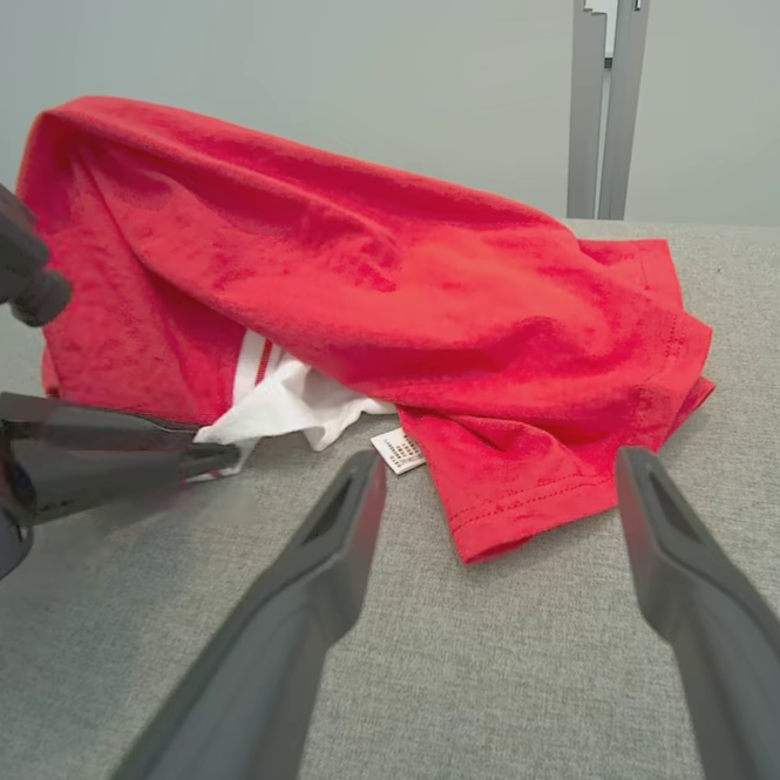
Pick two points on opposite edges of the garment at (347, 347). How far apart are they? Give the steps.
Actual span ≈ 14.4 cm
Endpoints: (319, 450), (396, 169)
Apparent span = sqrt((396 - 319)^2 + (450 - 169)^2) = 291 px
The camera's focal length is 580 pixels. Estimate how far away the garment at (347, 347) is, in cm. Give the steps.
Depth = focal length * actual span / apparent span = 580 * 14.4 / 291 = 28.7 cm
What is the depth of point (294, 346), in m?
0.248
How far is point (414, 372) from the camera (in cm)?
25.6
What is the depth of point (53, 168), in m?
0.227
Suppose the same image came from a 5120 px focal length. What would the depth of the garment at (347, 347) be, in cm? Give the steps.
Depth = focal length * actual span / apparent span = 5120 * 14.4 / 291 = 253.4 cm
